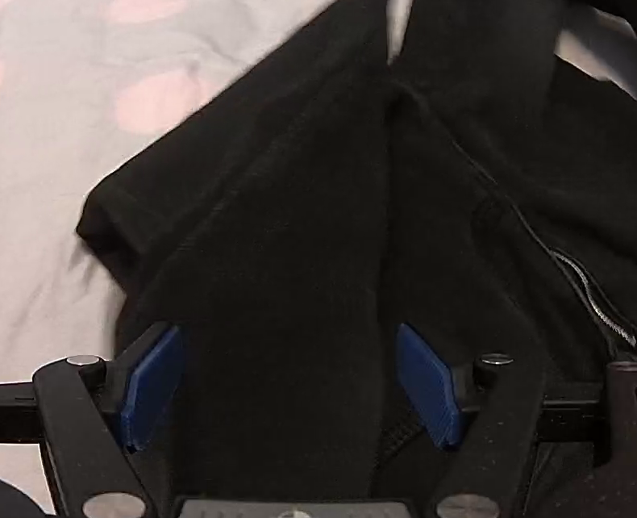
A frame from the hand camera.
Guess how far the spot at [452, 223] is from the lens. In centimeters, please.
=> 34.2 centimeters
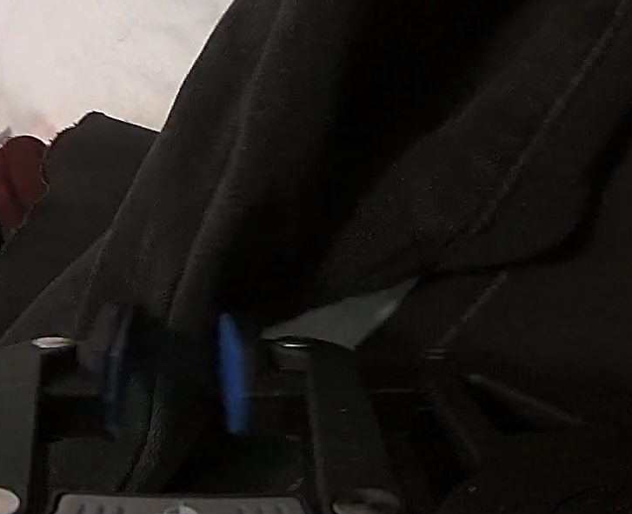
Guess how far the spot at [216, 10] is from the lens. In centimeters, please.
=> 25.3 centimeters
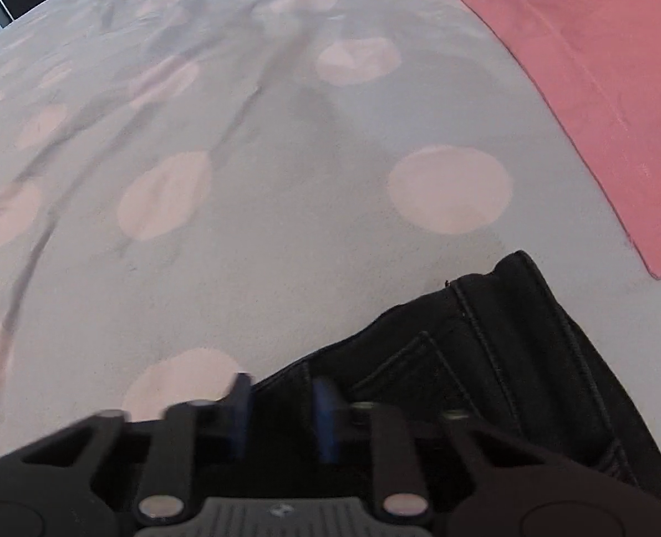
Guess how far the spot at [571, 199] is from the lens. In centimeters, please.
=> 21.9 centimeters
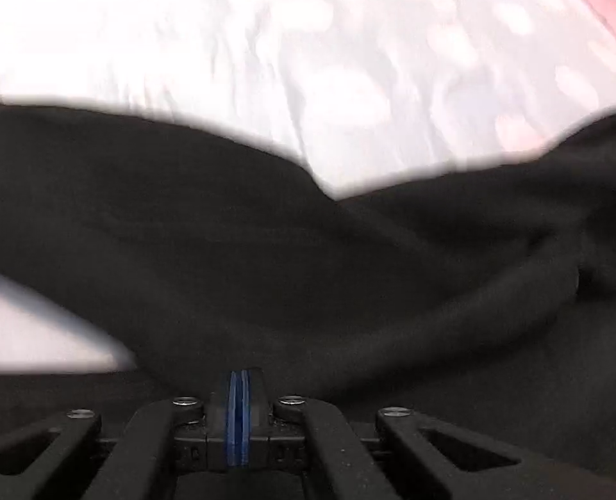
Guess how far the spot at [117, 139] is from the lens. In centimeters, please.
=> 28.3 centimeters
